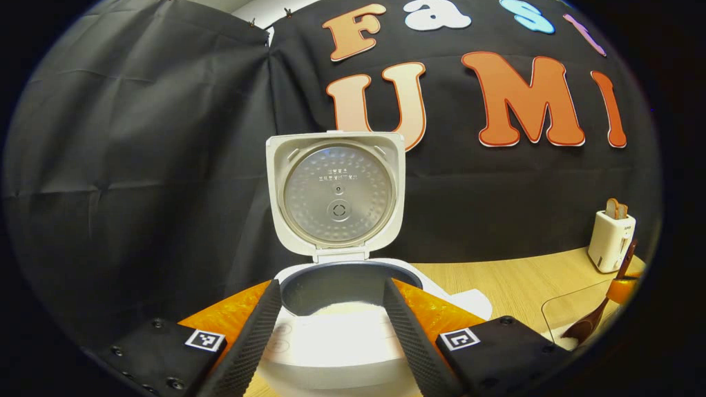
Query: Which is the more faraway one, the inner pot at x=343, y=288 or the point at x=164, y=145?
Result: point at x=164, y=145
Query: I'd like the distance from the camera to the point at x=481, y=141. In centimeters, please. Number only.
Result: 50.9
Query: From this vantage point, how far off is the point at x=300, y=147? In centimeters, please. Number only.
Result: 35.9
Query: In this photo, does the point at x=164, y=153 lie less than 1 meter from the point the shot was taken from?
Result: yes
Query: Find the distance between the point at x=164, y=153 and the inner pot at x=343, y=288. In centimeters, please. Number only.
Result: 63.5
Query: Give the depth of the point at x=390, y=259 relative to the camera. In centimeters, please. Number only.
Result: 40.4
